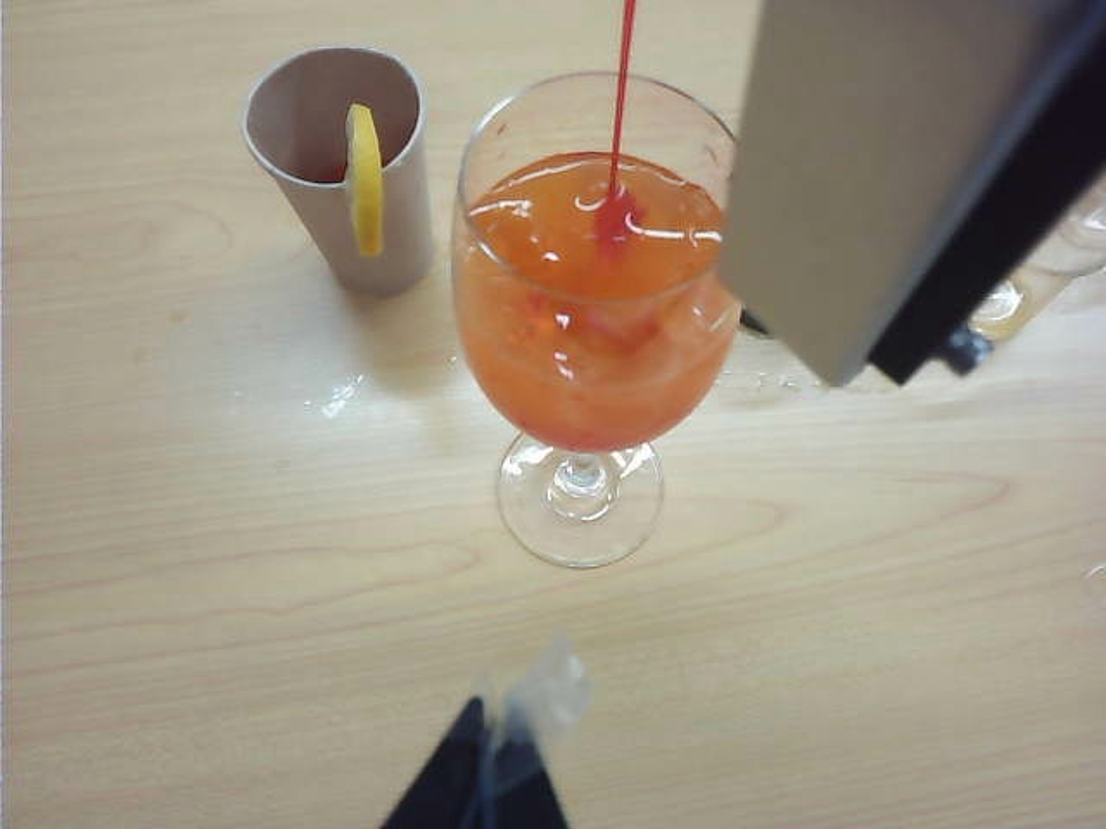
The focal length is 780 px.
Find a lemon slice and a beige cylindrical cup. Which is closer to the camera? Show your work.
Lemon slice: at (363, 147), depth ≈ 27.5 cm
Beige cylindrical cup: at (294, 121), depth ≈ 34.3 cm
Compare the depths: 27.5 < 34.3
Closer: lemon slice
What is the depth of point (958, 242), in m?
0.064
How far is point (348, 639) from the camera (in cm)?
32.1
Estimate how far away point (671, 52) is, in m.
0.460
